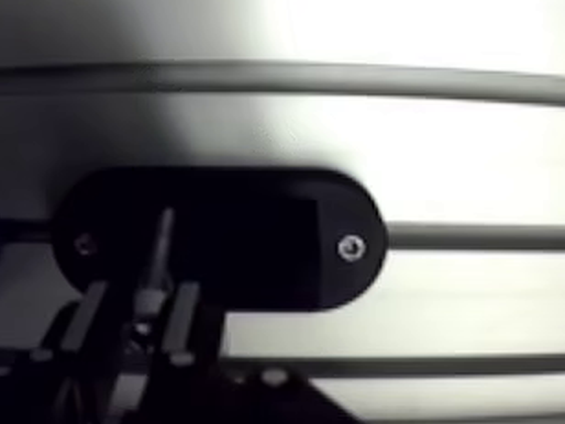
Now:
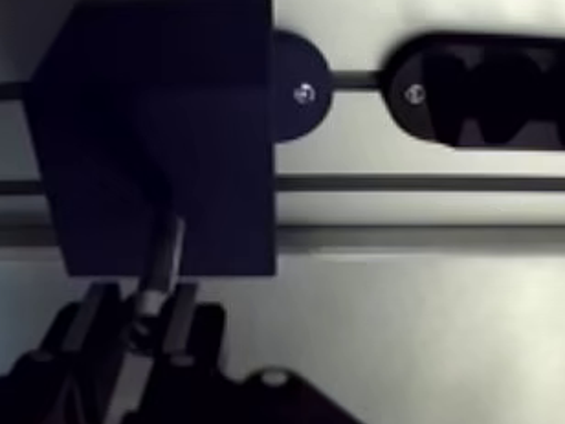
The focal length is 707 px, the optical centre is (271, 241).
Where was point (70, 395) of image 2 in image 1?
on the gripper
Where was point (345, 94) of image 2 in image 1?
[24, 248]
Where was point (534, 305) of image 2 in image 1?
out of view
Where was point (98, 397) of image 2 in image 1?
on the gripper
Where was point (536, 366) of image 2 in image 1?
out of view
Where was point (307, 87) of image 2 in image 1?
out of view
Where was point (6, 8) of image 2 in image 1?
out of view
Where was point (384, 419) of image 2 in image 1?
out of view
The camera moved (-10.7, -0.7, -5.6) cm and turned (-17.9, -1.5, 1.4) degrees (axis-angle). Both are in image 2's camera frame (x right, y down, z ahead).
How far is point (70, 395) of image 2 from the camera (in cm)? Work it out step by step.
Same point in image 1: it moves with the camera, so can't triangulate
Depth ≈ 13.0 cm
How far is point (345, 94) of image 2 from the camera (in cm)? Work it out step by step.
Same point in image 1: (24, 248)
Lens distortion: too large to triangulate
Depth ≈ 27.4 cm
